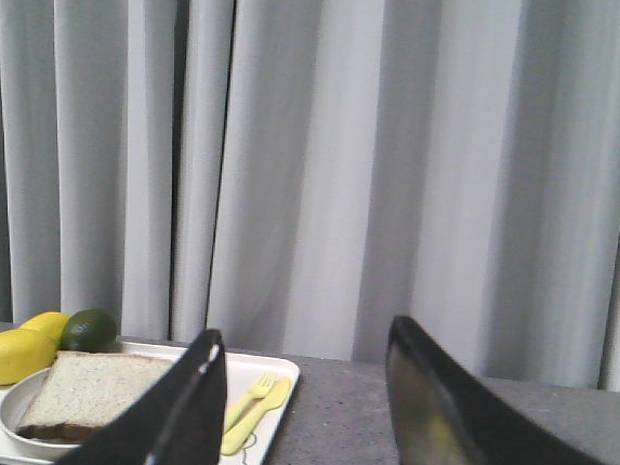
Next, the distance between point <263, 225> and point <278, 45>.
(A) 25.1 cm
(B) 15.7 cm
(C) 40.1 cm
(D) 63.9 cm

A

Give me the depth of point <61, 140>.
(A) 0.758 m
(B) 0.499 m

A

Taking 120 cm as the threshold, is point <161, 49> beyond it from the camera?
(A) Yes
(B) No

B

